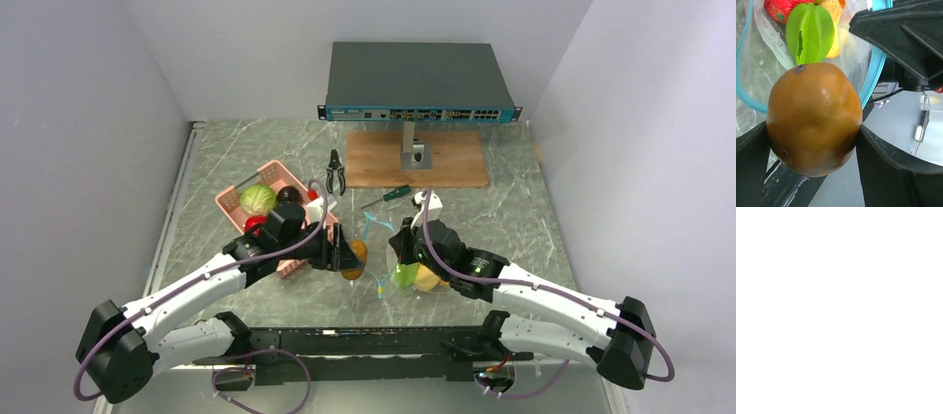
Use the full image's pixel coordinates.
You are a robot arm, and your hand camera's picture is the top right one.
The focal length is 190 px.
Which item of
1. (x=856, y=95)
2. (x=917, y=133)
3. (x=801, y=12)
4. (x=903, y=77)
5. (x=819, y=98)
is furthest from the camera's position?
(x=917, y=133)

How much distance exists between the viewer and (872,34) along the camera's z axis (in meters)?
0.14

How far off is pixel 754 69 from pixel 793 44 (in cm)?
6.8

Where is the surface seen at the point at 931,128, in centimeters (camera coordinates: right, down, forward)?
(55.8, 15.5, 118.9)

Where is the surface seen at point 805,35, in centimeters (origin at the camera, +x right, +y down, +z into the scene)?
(-4.1, -8.0, 21.6)

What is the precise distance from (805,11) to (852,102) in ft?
0.48

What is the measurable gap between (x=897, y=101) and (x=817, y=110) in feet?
1.85

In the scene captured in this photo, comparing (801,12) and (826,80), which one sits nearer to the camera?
(826,80)

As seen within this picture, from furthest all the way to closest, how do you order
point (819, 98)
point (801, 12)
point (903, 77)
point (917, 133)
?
point (917, 133), point (903, 77), point (801, 12), point (819, 98)

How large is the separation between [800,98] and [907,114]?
2.229 ft

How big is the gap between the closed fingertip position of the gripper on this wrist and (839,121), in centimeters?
4.3

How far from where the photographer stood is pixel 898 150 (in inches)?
3.69

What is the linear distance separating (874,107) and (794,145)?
0.42 m

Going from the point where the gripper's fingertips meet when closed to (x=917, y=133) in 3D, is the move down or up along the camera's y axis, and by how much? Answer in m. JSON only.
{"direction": "down", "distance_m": 0.109}

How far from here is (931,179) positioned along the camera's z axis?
0.157ft

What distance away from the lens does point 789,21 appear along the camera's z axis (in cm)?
22.1

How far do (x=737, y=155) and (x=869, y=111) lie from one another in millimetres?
426

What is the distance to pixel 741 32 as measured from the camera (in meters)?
0.23

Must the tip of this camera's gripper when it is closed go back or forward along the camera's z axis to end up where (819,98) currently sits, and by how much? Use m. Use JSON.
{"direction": "back", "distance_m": 0.044}

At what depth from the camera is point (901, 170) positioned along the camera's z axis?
0.207 feet

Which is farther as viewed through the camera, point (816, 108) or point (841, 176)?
point (841, 176)

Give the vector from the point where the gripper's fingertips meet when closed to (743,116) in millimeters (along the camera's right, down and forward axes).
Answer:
(-109, -1, 91)

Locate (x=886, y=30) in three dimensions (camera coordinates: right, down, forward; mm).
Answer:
(34, -53, 138)

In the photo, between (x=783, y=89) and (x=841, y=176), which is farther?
(x=841, y=176)

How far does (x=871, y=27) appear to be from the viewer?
13.7 centimetres

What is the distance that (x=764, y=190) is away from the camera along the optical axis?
0.27 metres

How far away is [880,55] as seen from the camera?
170 mm
